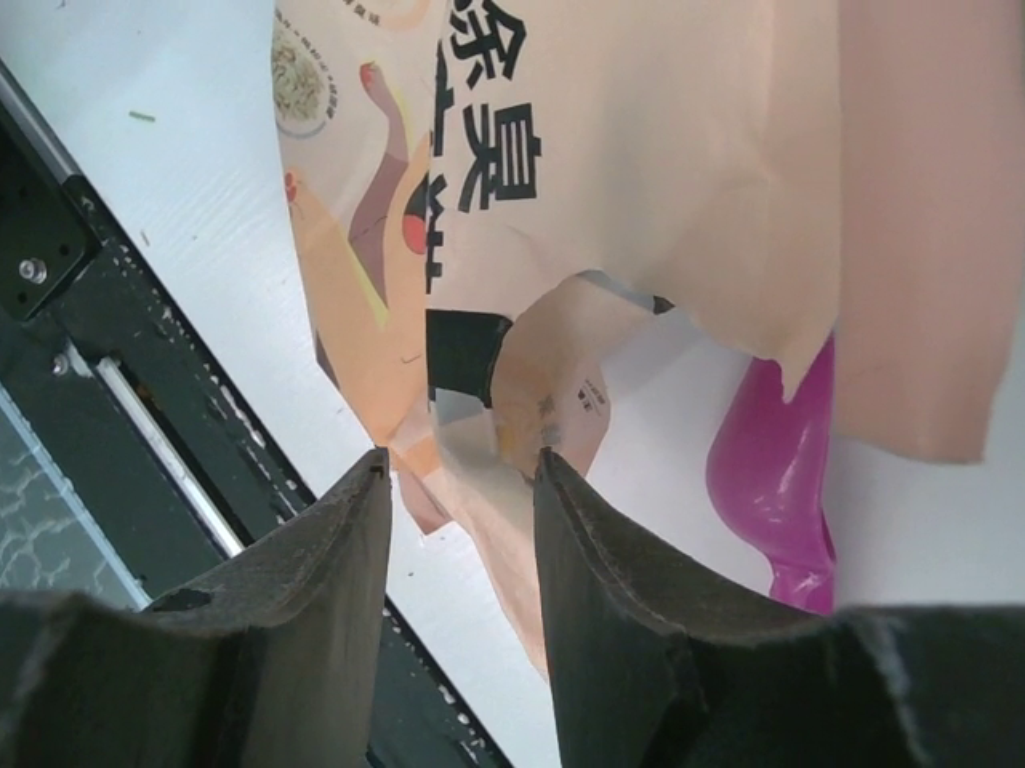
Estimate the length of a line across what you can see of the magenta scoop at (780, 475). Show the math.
Actual span: about 4.1 cm
Edge pixels: (707, 476), (823, 475)
Span in the image = sqrt((823 - 707)^2 + (476 - 475)^2) = 116 px
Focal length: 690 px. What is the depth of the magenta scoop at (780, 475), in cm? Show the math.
Distance = focal length * actual span / span in the image = 690 * 4.1 / 116 = 24.4 cm
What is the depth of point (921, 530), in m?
0.284
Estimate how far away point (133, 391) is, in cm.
38.1
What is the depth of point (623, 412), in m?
0.311
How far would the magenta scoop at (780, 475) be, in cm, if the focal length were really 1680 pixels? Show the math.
Distance = focal length * actual span / span in the image = 1680 * 4.1 / 116 = 59.4 cm
